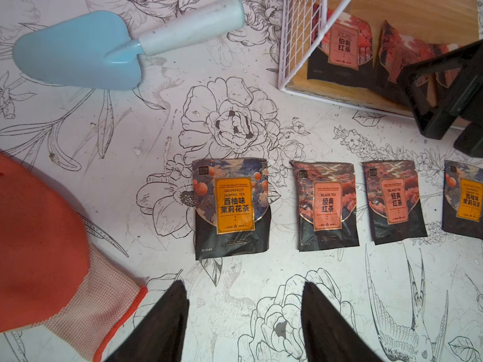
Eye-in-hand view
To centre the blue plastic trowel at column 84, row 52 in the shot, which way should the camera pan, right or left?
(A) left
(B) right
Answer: (A)
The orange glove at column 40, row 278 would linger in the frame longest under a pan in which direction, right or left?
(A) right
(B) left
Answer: (B)
